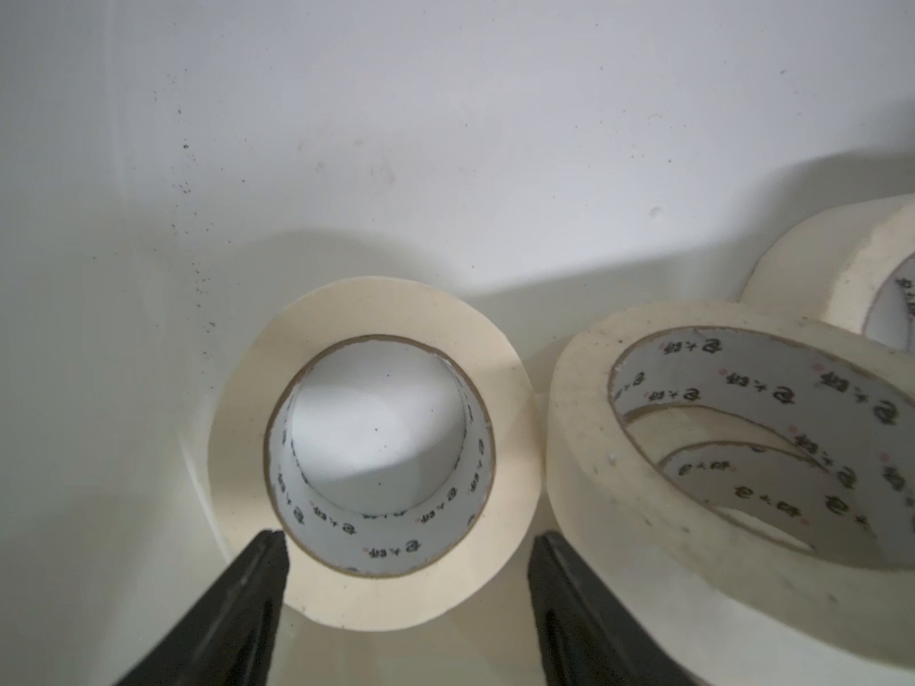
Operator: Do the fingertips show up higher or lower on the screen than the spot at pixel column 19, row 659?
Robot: Higher.
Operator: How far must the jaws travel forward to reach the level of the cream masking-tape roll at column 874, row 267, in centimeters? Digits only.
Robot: 7.4
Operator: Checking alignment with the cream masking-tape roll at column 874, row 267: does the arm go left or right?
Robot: right
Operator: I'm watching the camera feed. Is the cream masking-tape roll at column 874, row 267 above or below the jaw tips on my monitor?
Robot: Above.
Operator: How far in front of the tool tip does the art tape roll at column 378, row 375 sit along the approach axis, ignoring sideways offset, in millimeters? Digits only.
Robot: 74
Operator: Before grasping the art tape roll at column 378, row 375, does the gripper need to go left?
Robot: Yes.
